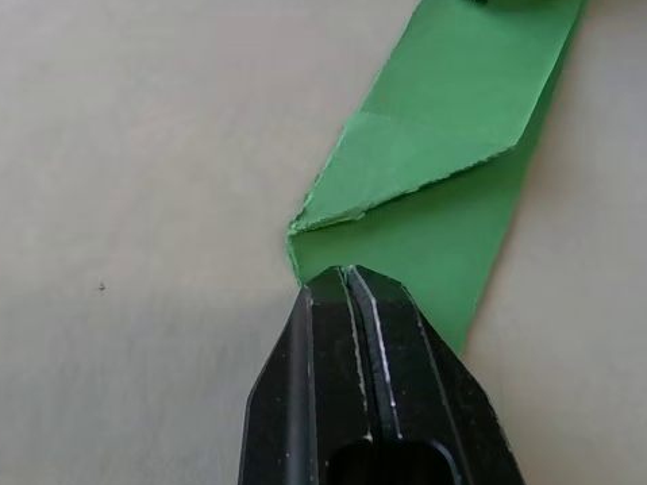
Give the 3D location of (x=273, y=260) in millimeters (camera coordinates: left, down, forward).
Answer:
(10, 3, 102)

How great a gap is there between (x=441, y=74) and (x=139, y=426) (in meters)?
0.095

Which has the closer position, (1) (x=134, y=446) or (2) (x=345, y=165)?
(1) (x=134, y=446)

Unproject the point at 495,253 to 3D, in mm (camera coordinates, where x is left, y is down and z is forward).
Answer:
(-34, 2, 106)

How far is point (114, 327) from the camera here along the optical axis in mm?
93

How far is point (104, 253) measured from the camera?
10.0 cm

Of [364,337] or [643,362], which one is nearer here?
[364,337]

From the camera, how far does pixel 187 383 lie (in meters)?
0.090

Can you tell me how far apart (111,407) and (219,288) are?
0.090ft

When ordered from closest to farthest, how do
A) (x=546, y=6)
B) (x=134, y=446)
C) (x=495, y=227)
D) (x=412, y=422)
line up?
(x=412, y=422), (x=134, y=446), (x=495, y=227), (x=546, y=6)

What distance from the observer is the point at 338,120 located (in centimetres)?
11.5

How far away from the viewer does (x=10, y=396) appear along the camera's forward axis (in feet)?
0.285

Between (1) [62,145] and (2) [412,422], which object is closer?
(2) [412,422]

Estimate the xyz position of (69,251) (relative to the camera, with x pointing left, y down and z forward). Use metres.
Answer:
(0.049, 0.002, 0.099)

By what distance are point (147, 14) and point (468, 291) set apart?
0.325ft

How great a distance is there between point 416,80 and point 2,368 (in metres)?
0.101

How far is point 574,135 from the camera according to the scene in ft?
0.382

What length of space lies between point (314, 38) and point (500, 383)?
0.086 m

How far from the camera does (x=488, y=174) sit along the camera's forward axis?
0.111m

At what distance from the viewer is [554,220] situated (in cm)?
10.9

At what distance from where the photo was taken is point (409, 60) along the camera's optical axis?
0.123 meters

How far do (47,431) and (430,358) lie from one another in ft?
0.207

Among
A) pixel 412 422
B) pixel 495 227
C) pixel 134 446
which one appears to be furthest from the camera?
pixel 495 227
